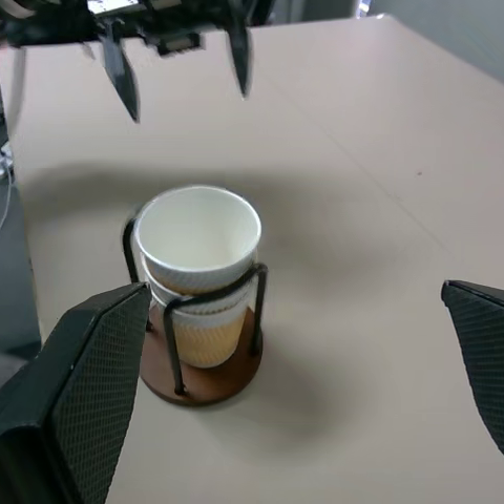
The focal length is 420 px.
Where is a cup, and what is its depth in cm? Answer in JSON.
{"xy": [197, 235], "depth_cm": 27.4}
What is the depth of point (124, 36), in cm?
31.3
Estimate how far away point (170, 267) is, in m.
0.225
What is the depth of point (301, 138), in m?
0.539
